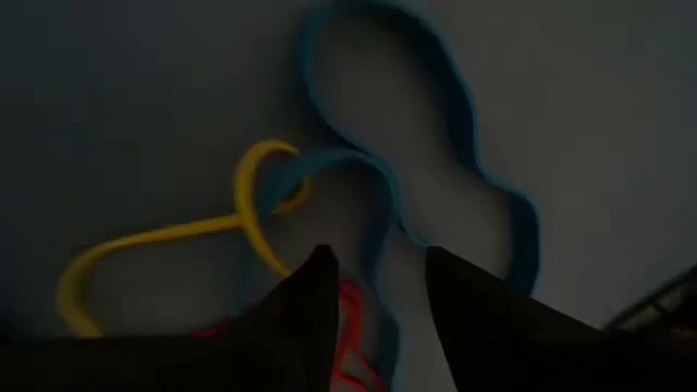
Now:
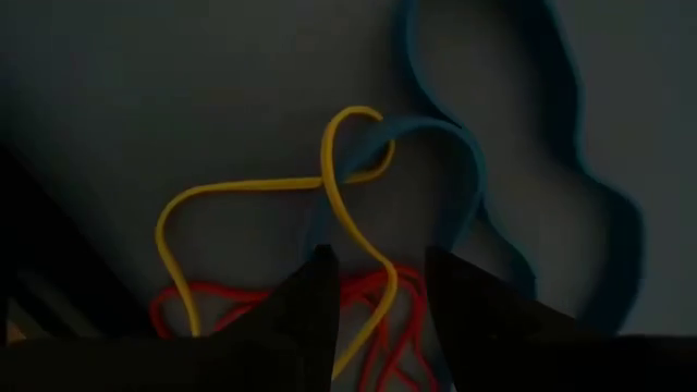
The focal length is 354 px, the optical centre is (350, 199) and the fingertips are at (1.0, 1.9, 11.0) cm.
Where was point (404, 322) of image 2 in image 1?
[344, 332]
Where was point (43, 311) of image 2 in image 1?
out of view
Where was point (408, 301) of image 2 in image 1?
[347, 314]
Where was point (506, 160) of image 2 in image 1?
[418, 176]
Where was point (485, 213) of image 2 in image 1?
[403, 228]
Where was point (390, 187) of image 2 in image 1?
[311, 214]
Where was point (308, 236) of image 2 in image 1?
[233, 274]
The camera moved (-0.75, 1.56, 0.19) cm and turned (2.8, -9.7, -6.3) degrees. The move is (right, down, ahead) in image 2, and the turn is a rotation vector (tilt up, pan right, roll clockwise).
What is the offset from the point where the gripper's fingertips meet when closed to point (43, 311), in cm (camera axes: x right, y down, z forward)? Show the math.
Match in image 1: out of view, so can't triangulate
Depth ≈ 11.4 cm
Right of the camera ≈ -10.1 cm
Down from the camera ≈ 3.7 cm
Offset = (right, down, depth) - fingertips = (-10.1, 3.7, 11.4) - (1.0, 1.9, 11.0) = (-11.1, 1.8, 0.4) cm
Would closing now pinch that exact spot? no
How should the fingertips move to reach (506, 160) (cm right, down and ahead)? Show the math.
Match in image 1: (418, 176)
Lens distortion: small
Without the rotation = (418, 176) rotated by (-2.8, 9.7, 6.3) degrees = (484, 204)
Disparity in y = 204 - 160 = 44 px
Pixels from centre = 204 - 199 = 5 px
Depth = (focal length × move down - pixels from centre × move ahead) / disparity = (354 × 1.56 - 5 × 0.19) / 44 = (552.24 - 0.95) / 44 = 551.29 / 44 = 12.5 cm
Right of the camera = (x - centre x) × depth / focal length = (506 - 350) × 12.5 / 354 = 5.5 cm
Down from the camera = (y - centre y) × depth / focal length = (160 - 199) × 12.5 / 354 = -1.4 cm
Offset = (right, down, depth) - fingertips = (5.5, -1.4, 12.5) - (1.0, 1.9, 11.0) = (4.5, -3.3, 1.5) cm
Would closing now pinch that exact spot? no
